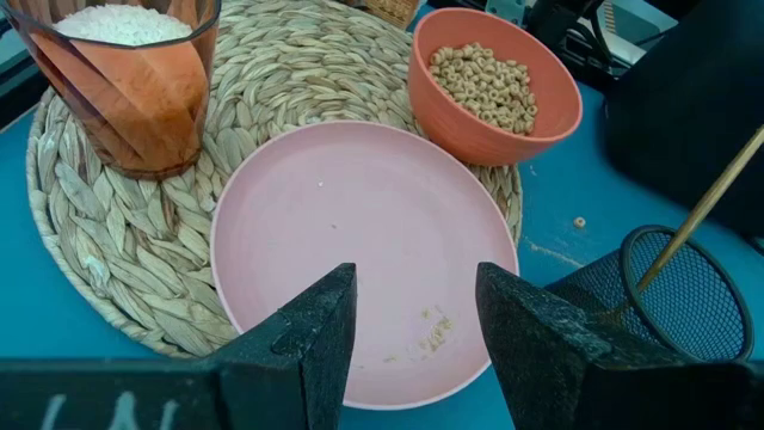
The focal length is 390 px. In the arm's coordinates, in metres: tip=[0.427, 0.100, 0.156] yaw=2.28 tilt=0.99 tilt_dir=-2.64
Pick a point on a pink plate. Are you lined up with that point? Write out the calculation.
Pink plate: pixel (349, 192)
Spot straight below the gripper: (328, 388)
Error right in the image ~ 0.002 m
Error up in the image ~ 0.133 m
Image right, in the arm's axes = (cos(yaw), sin(yaw)) = (cos(2.28), sin(2.28)) = (-0.651, 0.759)
Image up, in the arm's axes = (-sin(yaw), cos(yaw)) = (-0.759, -0.651)
Move = error right * image right + error up * image up = 0.002 * (-0.651, 0.759) + 0.133 * (-0.759, -0.651) = (-0.102, -0.085) m
Goal = tip + move = (0.427, 0.100) + (-0.102, -0.085) = (0.325, 0.015) m
Distance to move = sqrt((-0.102)**2 + (-0.085)**2) = 0.133 m
Lined up (within 0.02 m)? 0.133 >= 0.02, so no
